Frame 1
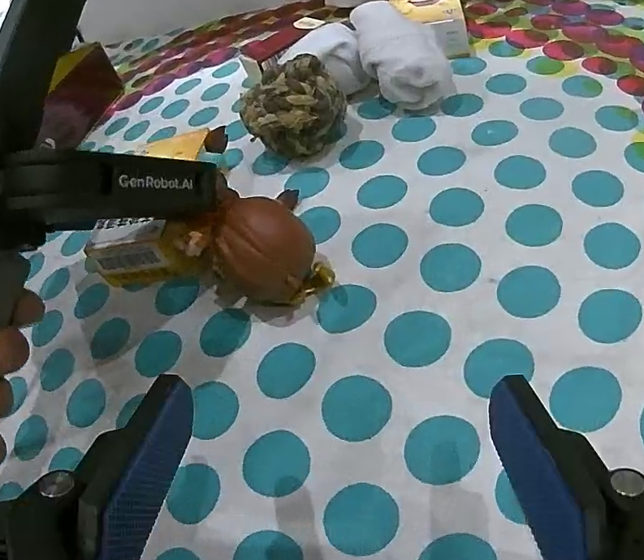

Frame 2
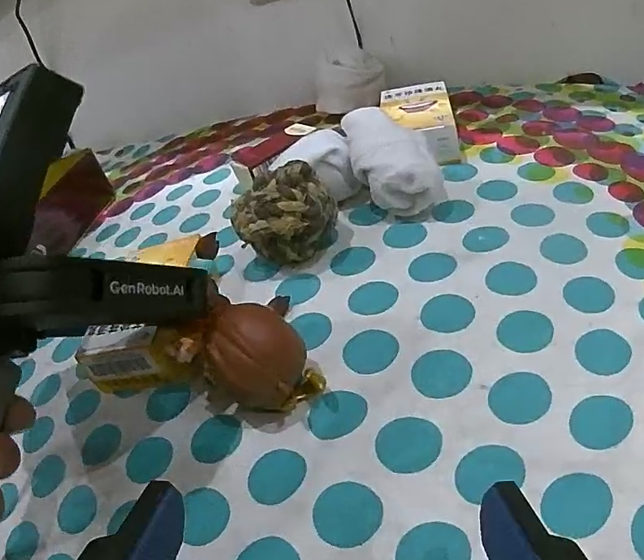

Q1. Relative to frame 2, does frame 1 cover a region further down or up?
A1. down

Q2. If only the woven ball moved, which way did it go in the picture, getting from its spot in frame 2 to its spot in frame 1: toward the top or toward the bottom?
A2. toward the top

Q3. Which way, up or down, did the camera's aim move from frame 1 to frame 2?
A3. up

